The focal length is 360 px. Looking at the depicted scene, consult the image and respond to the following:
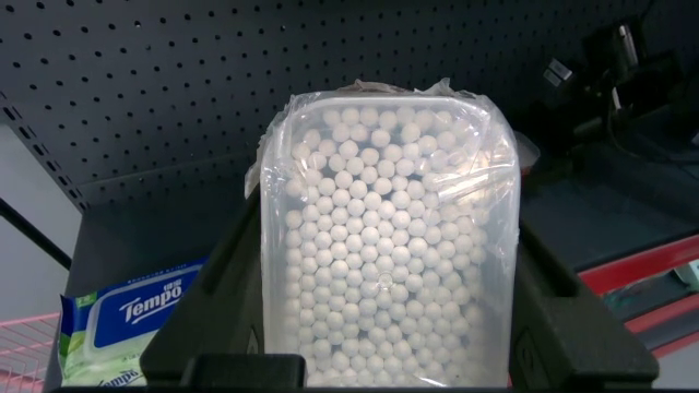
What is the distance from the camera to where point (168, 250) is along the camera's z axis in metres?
0.446

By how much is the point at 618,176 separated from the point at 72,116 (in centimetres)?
75.2

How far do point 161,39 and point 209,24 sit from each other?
54mm

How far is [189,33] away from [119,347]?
1.059 feet

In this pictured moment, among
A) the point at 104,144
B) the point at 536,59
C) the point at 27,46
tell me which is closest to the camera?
the point at 27,46

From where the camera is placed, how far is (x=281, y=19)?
413 mm

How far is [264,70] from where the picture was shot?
1.468 ft

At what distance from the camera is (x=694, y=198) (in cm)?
52.1

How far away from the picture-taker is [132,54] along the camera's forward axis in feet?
1.281

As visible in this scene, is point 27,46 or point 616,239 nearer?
point 27,46

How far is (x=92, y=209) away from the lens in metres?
0.496

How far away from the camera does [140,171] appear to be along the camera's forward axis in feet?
1.601

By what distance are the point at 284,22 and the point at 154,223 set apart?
306 millimetres

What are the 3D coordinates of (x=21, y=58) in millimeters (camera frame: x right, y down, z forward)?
(-328, -146, 365)

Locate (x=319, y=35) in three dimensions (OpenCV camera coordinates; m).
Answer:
(-0.032, -0.204, 0.439)

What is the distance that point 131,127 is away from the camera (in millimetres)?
444

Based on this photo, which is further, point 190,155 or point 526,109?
point 526,109
